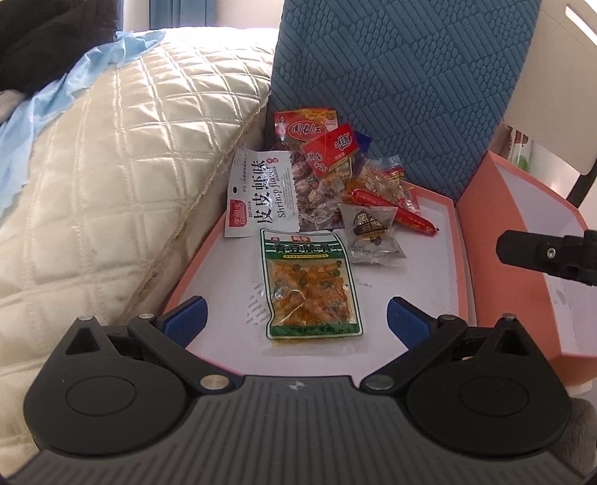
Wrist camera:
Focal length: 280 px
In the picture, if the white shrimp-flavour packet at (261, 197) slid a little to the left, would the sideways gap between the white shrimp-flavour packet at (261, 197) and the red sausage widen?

yes

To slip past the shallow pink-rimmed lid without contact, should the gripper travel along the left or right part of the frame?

left

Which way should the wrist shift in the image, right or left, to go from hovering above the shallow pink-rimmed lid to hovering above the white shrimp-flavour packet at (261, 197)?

left

